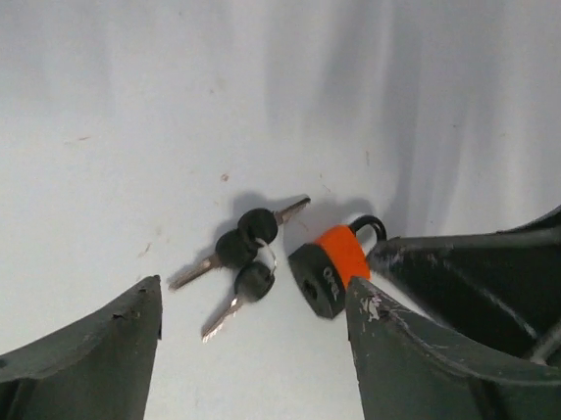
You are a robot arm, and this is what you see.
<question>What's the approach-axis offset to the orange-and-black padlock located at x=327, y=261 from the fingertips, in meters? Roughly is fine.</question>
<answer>0.06 m</answer>
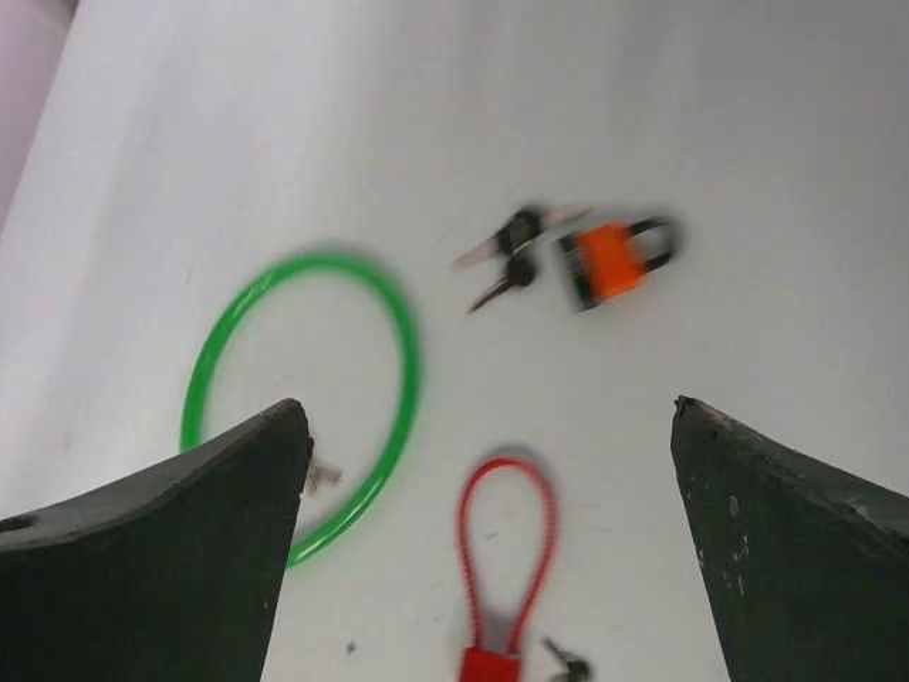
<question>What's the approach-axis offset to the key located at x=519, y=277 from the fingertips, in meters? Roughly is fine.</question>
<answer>0.20 m</answer>
